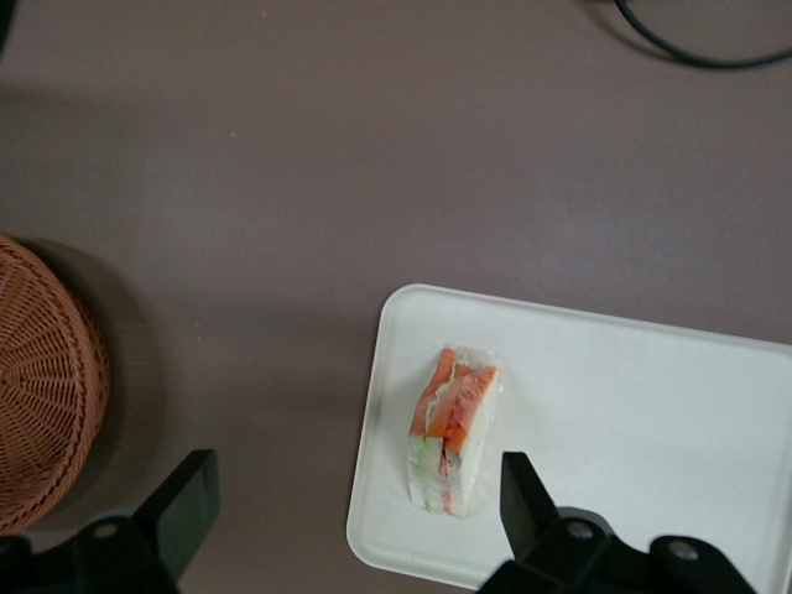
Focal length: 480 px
Prompt: How far do I need to slide sideways to line up with the tray at (644, 433)?
Response: 0.229 m to the right

Prompt: I need the approach-axis distance from the fingertips to the sandwich at (453, 428).
Response: 0.173 m

Prompt: Still short of the tray at (644, 433) after the jaws advance 0.1 m straight ahead?
Response: yes

Prompt: how far sideways is the sandwich at (453, 428) from the tool tip
Response: 0.052 m to the right

